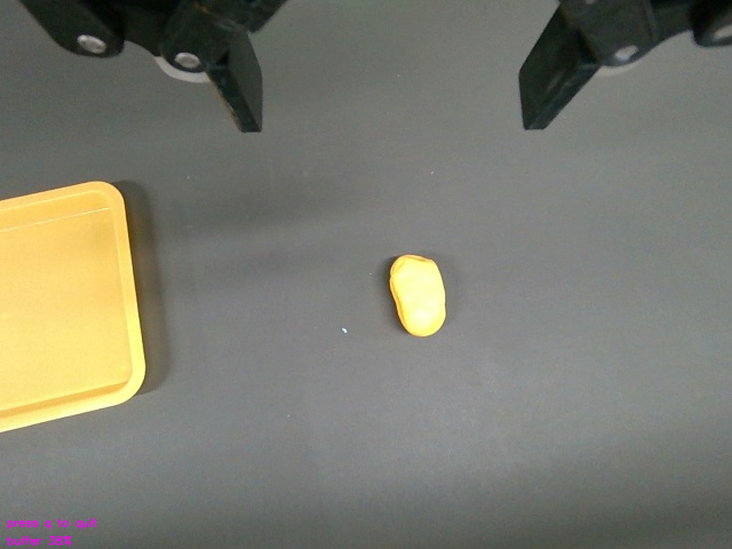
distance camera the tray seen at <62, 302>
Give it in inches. 20
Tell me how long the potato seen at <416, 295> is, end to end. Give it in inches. 4
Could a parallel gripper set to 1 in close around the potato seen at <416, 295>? no
